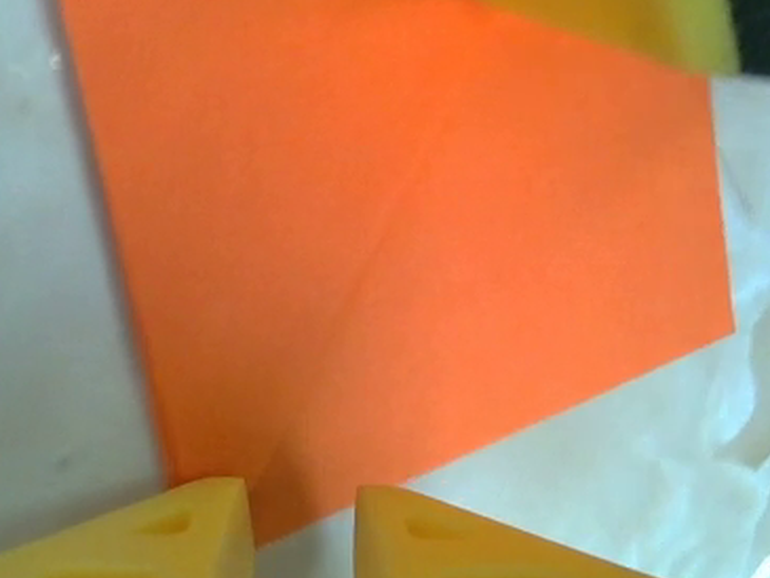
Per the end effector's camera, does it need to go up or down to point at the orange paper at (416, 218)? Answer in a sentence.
Shift up, then it points at the orange paper.
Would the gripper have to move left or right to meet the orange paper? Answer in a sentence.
For the orange paper, it's right.
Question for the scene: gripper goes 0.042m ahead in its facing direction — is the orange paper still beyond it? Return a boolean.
false
